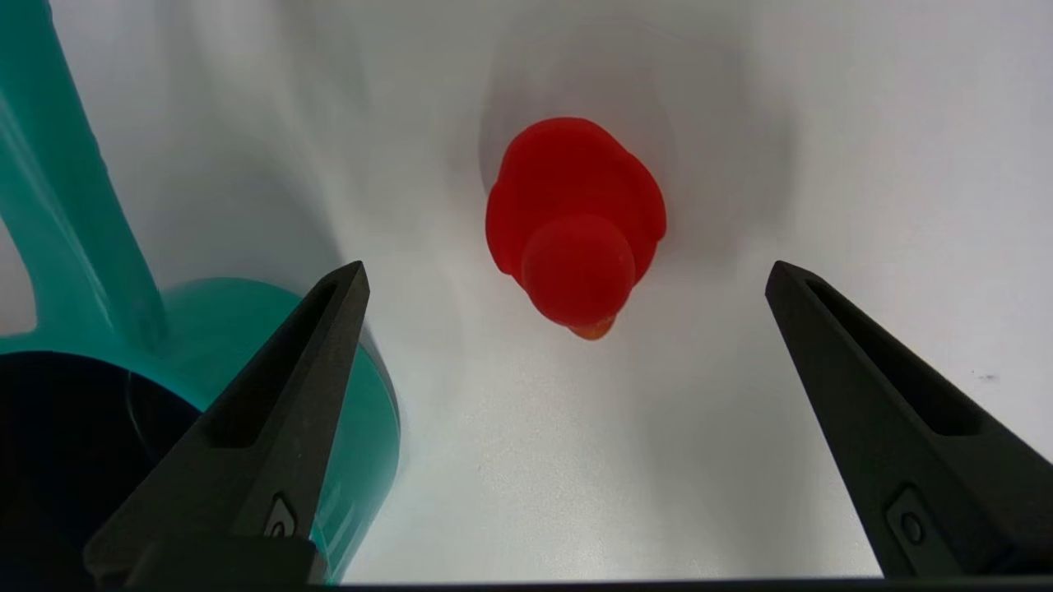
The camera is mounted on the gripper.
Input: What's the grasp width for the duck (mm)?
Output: 45 mm
